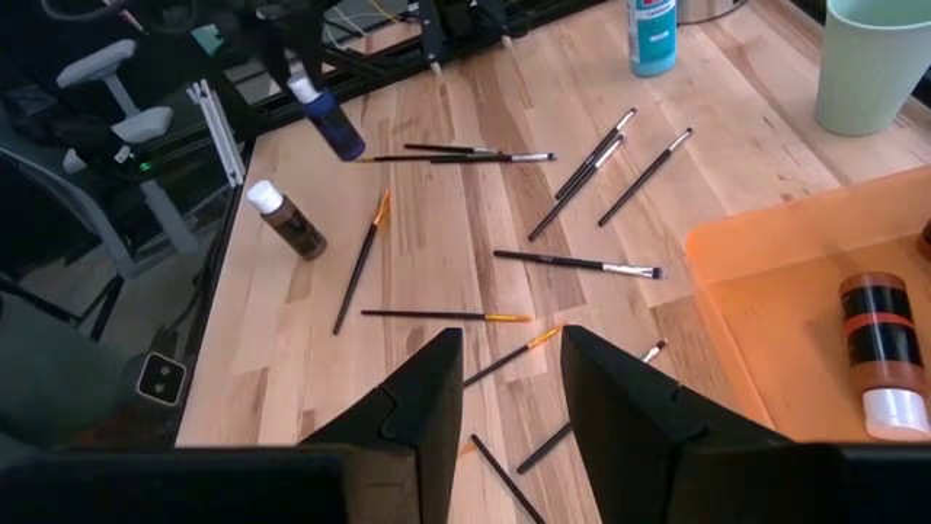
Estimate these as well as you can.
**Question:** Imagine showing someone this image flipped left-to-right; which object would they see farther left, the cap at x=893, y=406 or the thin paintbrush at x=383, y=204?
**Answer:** The cap

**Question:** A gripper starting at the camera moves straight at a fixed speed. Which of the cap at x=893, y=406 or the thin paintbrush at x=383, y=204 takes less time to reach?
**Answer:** The cap

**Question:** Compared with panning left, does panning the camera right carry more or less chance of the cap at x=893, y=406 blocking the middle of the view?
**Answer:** More

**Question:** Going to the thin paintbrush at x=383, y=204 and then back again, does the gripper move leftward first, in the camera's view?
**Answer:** Yes

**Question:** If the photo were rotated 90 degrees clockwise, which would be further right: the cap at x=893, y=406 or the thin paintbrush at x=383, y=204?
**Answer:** The thin paintbrush

